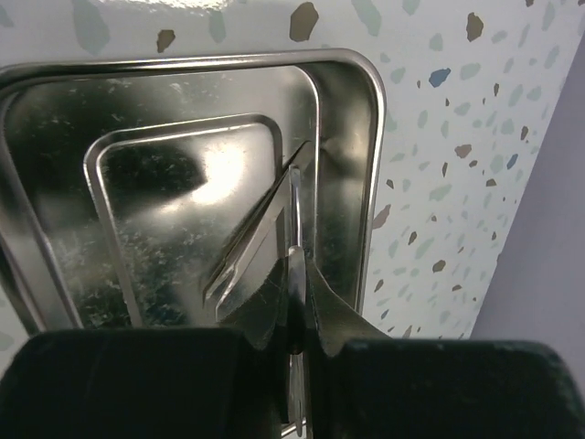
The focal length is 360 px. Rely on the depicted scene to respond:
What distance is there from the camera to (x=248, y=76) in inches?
6.75

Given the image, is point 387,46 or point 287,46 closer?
point 287,46

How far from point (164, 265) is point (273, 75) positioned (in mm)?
114

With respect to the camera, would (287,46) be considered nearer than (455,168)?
Yes

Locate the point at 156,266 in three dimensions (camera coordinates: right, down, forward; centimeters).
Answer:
(-7.6, 2.2, 19.0)

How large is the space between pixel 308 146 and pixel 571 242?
33.4 centimetres

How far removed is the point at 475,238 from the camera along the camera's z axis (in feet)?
1.18

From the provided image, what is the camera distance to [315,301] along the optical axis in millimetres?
98

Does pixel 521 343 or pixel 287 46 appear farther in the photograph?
pixel 287 46

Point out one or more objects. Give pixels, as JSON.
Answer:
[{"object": "thin metal instrument", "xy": [295, 210]}]

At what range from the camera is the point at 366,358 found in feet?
0.11

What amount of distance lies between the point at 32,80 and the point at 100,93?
4.8cm

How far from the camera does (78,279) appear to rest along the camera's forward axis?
0.563 ft

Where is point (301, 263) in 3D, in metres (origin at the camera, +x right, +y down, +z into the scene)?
(0.000, 0.015, 0.137)

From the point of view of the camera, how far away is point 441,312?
1.295 ft

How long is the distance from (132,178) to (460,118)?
0.754 feet

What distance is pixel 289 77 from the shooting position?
18.2 cm

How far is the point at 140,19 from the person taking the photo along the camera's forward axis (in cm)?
13.9
